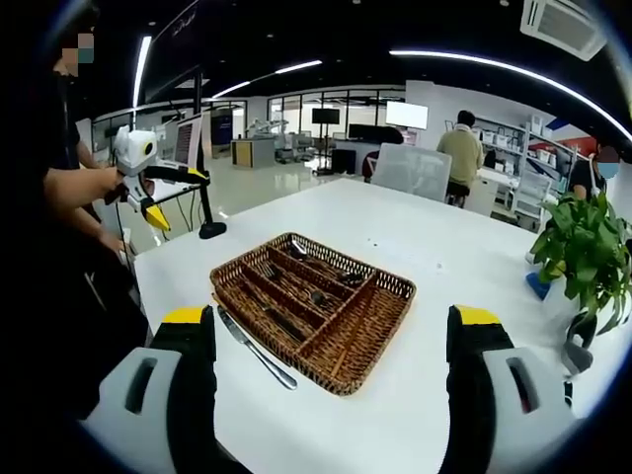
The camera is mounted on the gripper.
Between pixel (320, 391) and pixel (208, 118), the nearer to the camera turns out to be pixel (320, 391).
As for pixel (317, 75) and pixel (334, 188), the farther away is pixel (317, 75).
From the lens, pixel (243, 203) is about 3.04m away.
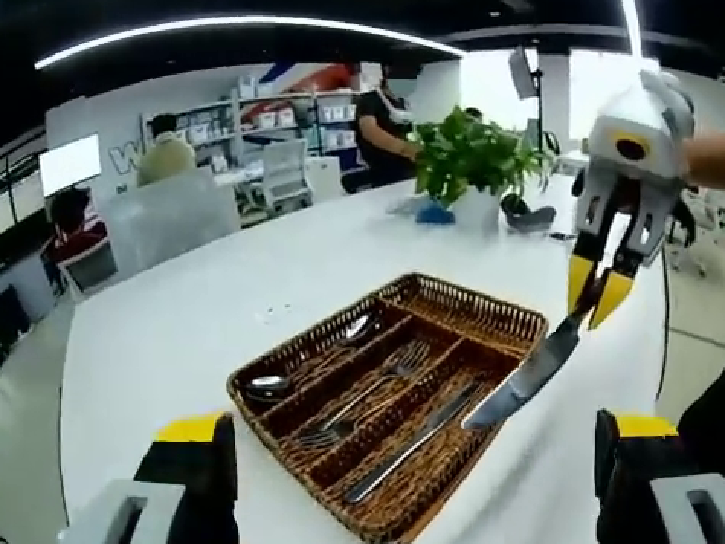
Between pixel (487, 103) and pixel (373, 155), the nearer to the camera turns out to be pixel (373, 155).
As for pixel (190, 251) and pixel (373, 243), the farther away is pixel (190, 251).
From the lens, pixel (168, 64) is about 3.22m away.
